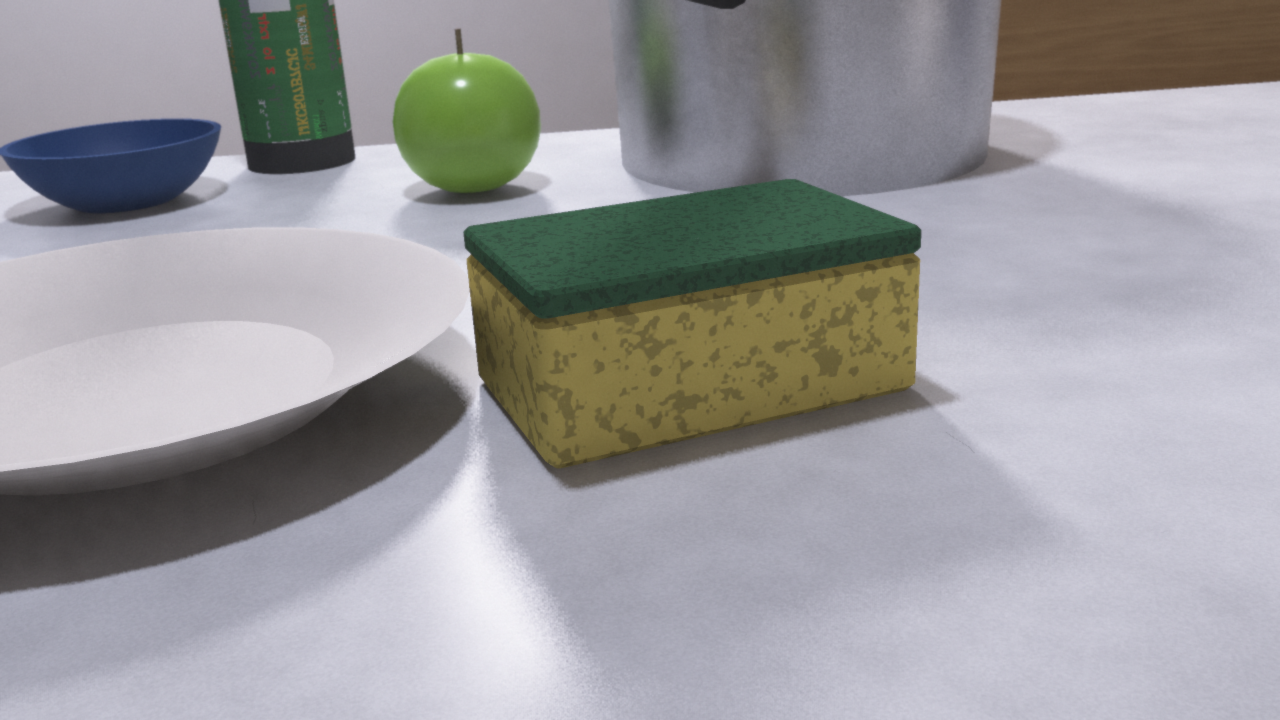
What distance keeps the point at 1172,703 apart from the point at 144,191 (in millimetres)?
440

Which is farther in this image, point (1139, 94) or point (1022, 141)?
point (1139, 94)

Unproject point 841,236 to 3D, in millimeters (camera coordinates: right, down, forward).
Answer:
(45, -28, 260)

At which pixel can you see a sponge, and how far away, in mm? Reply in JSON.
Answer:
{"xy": [690, 314], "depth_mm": 248}

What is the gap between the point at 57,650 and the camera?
0.196 meters

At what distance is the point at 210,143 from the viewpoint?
1.640ft

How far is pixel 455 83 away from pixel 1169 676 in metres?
0.361

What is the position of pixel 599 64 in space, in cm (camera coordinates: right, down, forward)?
(-13.4, -97.7, 384.6)

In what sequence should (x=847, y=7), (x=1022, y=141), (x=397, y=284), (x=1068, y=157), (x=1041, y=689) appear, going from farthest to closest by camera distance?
1. (x=1022, y=141)
2. (x=1068, y=157)
3. (x=847, y=7)
4. (x=397, y=284)
5. (x=1041, y=689)

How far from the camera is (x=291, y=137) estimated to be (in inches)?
21.46

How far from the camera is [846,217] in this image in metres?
0.275

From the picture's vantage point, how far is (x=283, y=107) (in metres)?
0.540

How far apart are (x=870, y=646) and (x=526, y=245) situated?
12.4 centimetres

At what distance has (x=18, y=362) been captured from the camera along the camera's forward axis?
31.7 centimetres

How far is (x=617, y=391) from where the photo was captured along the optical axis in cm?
24.7

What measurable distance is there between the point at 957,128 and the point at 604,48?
3.508 metres

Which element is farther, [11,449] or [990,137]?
[990,137]

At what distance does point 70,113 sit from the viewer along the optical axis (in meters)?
2.875
